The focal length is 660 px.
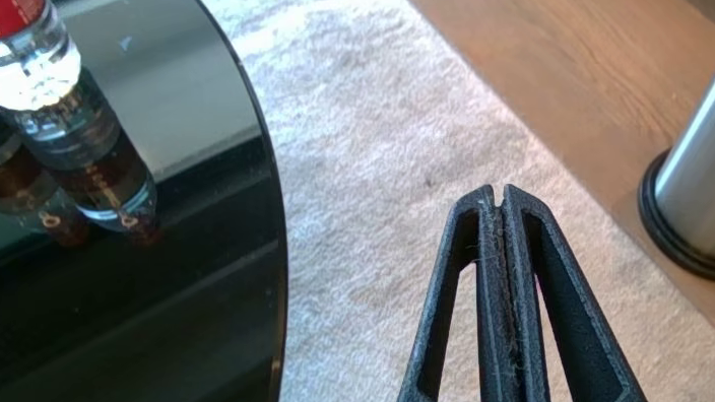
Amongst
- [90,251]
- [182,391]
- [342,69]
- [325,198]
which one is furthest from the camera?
[342,69]

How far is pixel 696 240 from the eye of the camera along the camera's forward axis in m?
0.820

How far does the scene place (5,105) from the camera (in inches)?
17.66

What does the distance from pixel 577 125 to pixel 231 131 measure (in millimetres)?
698

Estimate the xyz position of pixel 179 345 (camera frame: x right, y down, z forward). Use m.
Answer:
(-0.093, 0.077, 0.360)

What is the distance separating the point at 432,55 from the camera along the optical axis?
1083 millimetres

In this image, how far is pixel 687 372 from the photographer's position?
755 millimetres

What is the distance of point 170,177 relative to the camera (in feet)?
1.378

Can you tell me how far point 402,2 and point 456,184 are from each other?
1.280 feet

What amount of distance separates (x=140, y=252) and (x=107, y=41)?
0.175 meters

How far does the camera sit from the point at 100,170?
1.409 ft

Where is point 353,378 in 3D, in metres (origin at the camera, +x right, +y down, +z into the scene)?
(-0.003, 0.213, 0.788)

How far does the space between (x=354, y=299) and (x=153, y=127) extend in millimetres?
456

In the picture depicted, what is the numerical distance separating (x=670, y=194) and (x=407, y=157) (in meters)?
0.368

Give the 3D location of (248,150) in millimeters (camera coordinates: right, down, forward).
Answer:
(-66, -30, 426)

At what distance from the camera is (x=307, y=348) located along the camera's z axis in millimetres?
814

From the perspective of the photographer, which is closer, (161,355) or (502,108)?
(161,355)

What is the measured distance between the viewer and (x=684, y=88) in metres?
1.023

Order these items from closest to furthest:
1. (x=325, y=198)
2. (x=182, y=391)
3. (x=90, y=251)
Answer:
(x=182, y=391) → (x=90, y=251) → (x=325, y=198)

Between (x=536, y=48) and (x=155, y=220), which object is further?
(x=536, y=48)

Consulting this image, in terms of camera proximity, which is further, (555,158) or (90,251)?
(555,158)

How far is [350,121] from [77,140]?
0.601 metres

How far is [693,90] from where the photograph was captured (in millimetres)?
1020
